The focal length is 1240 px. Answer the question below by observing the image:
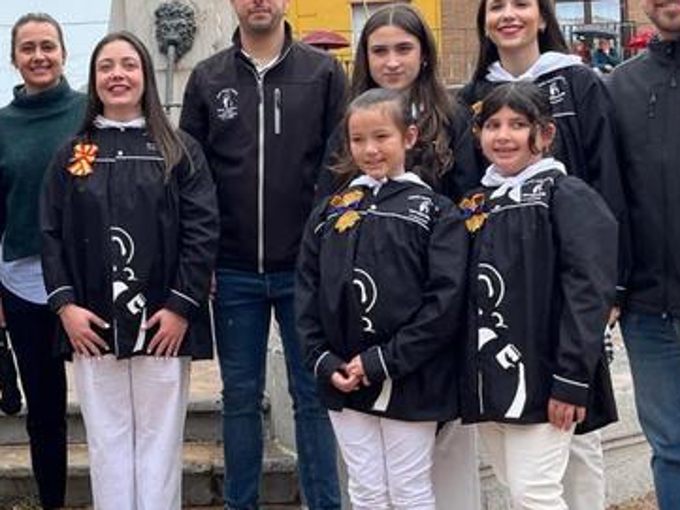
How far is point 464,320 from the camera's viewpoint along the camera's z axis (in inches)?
149

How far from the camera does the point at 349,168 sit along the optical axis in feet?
13.0

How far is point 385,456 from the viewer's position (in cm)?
389

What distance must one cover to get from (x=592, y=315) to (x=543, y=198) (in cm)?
36

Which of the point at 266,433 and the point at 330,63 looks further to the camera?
the point at 266,433

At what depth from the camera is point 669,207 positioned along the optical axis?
12.9 feet

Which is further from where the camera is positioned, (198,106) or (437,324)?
(198,106)

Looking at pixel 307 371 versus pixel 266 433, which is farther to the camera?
pixel 266 433

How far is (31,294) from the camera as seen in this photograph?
4.46 meters

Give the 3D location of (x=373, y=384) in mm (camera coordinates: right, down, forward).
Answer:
(97, 389, 3782)

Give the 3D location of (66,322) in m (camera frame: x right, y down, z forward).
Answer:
(-0.92, 0.23, 4.13)

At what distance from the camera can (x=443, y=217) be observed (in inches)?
150

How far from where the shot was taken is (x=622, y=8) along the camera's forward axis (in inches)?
1036

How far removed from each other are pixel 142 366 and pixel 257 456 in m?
0.58

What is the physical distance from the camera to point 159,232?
4.19 m

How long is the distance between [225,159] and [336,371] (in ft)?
3.44

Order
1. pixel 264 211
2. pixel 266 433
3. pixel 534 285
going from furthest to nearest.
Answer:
pixel 266 433 > pixel 264 211 > pixel 534 285

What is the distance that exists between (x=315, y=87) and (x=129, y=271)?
94 centimetres

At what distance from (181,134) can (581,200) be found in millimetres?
1435

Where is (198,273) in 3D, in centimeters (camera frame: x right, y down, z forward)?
(-48, 6, 420)

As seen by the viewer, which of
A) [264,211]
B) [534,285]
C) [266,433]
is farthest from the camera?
[266,433]

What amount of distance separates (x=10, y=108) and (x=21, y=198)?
1.20 ft

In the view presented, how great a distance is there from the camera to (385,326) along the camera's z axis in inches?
148
